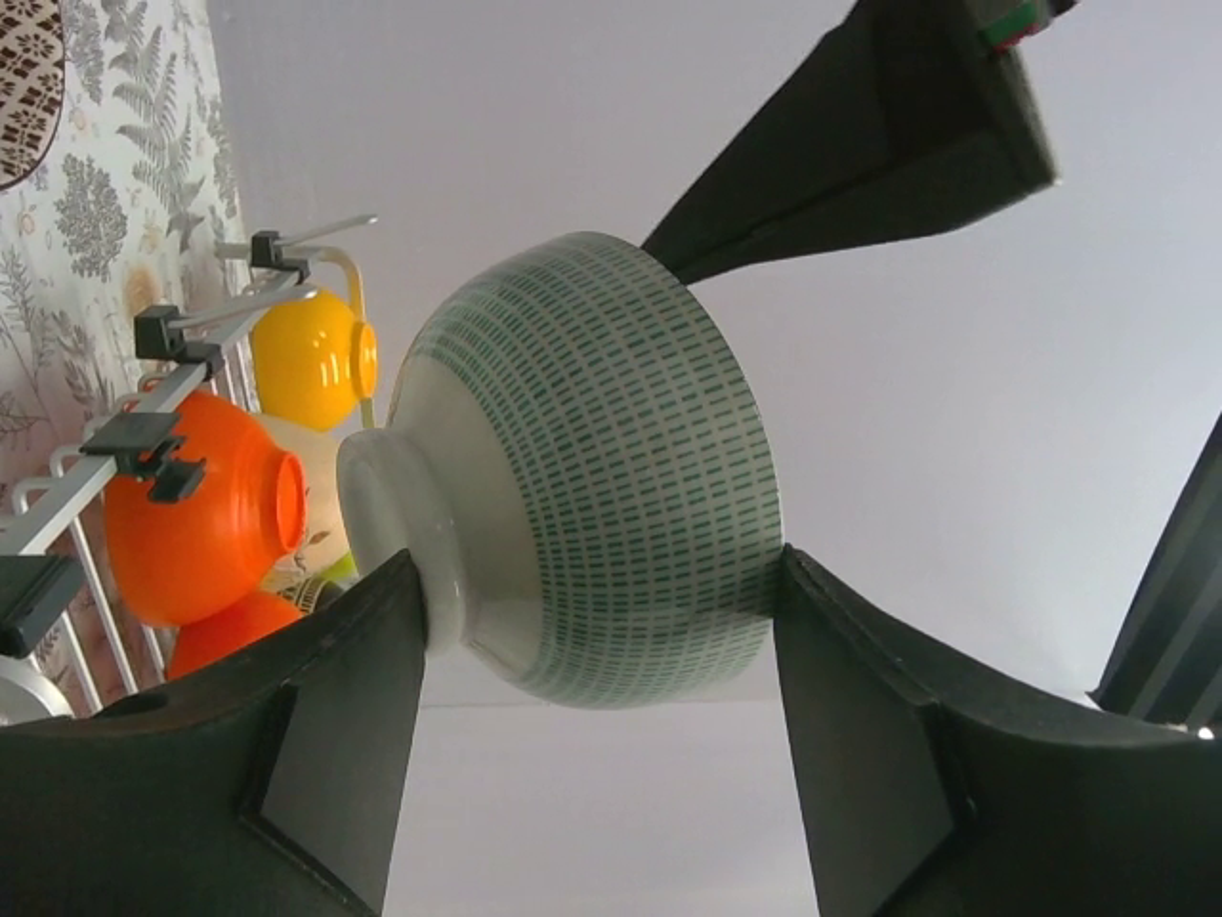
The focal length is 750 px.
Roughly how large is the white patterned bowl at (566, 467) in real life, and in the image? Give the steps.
True span ≈ 9.1 cm
Edges: (477, 278), (641, 704)
Span in pixels = √((641 - 477)² + (704 - 278)²) = 456 px
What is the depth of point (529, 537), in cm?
13.2
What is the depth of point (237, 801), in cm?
6.7
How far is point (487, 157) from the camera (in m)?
0.584
